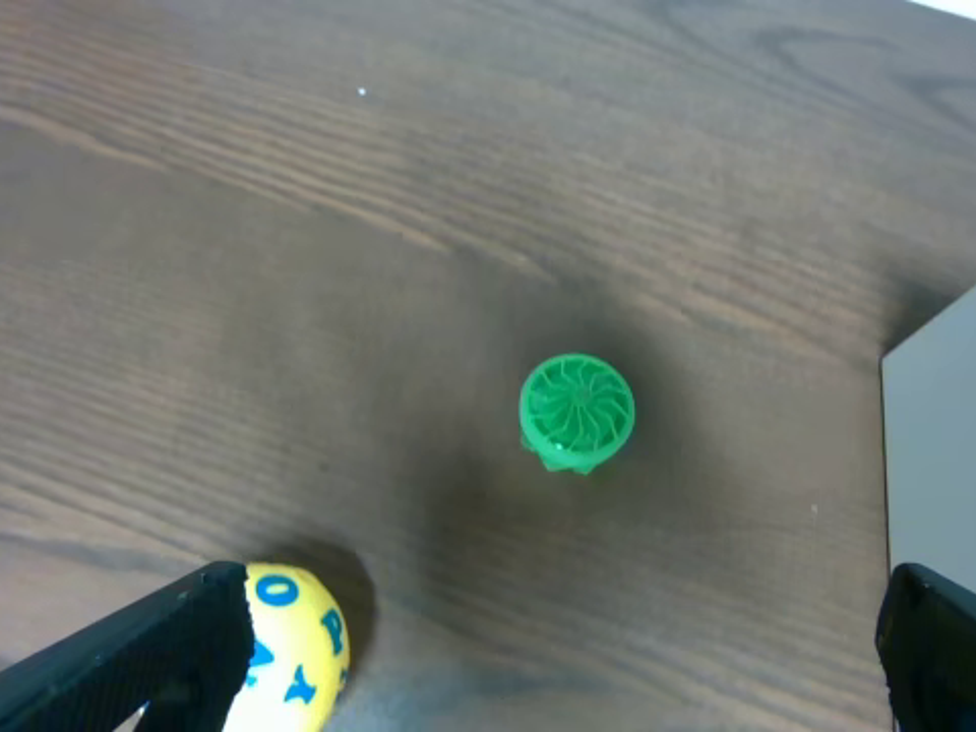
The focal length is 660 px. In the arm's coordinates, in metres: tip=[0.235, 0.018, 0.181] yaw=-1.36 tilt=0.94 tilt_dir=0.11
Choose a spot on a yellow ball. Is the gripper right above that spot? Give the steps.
Yellow ball: pixel (287, 698)
Going straight down, the gripper lands at: (483, 668)
Error right in the picture: about -0.063 m
Error up in the picture: about -0.012 m
Picture right, in the arm's axes = (cos(yaw), sin(yaw)) = (cos(-1.36), sin(-1.36)) = (0.209, -0.978)
Picture up, in the arm's axes = (-sin(yaw), cos(yaw)) = (0.978, 0.209)
Move = error right * picture right + error up * picture up = -0.063 * (0.209, -0.978) + (-0.012) * (0.978, 0.209) = (-0.025, 0.059) m
Goal = tip + move = (0.235, 0.018) + (-0.025, 0.059) = (0.210, 0.077) m
Distance to move = sqrt((-0.025)^2 + 0.059^2) = 0.064 m
Lined up (within 0.02 m)? 0.064 >= 0.02, so no
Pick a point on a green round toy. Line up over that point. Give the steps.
Green round toy: pixel (576, 395)
Going straight down, the gripper lands at: (483, 668)
Error right in the picture: about 0.033 m
Error up in the picture: about 0.112 m
Picture right, in the arm's axes = (cos(yaw), sin(yaw)) = (cos(-1.36), sin(-1.36)) = (0.209, -0.978)
Picture up, in the arm's axes = (-sin(yaw), cos(yaw)) = (0.978, 0.209)
Move = error right * picture right + error up * picture up = 0.033 * (0.209, -0.978) + 0.112 * (0.978, 0.209) = (0.116, -0.009) m
Goal = tip + move = (0.235, 0.018) + (0.116, -0.009) = (0.351, 0.009) m
Distance to move = sqrt(0.116^2 + (-0.009)^2) = 0.116 m
Lined up to begin with (within 0.02 m)? 0.116 >= 0.02, so no
